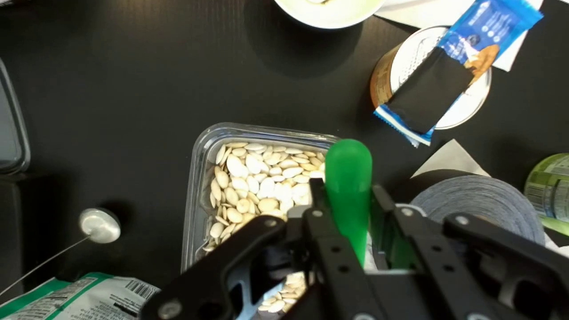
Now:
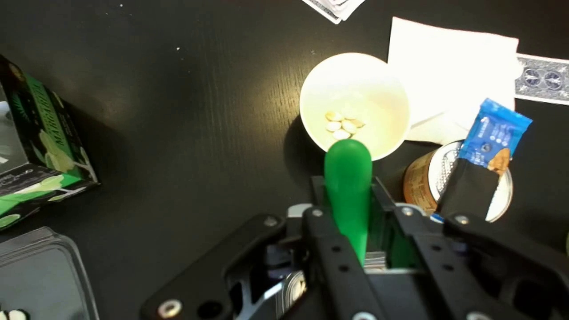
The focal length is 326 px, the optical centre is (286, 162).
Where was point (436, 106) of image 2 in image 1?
out of view
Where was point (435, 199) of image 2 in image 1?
[392, 89]
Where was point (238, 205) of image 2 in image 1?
[183, 57]
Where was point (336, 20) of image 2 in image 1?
out of view
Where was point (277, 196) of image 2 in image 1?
[227, 56]
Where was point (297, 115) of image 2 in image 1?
out of view
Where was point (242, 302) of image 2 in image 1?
on the gripper
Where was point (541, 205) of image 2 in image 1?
[520, 129]
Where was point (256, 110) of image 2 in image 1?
out of view
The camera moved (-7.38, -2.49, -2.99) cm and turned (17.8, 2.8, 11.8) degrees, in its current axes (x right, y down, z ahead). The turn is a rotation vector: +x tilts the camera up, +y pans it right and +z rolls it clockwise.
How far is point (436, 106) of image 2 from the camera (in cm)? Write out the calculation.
Match in image 1: out of view, so can't triangulate
Depth ~ 39.8 cm
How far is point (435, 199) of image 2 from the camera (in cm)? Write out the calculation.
Match in image 1: (392, 89)
Lens distortion: small
Corrected for the turn = (392, 89) rotated by (-17.8, -2.8, -11.8) degrees = (366, 174)
Disparity in x = 366 - 435 = -69 px
Pixels from centre = 366 - 286 = 80 px
Depth = (focal length * move right - pixels from centre * move ahead) / disparity = (326 * (-7.38) - 80 * (-2.99)) / (-69) = (-2405.88 - (-239.2)) / (-69) = -2166.68 / (-69) = 31.4 cm
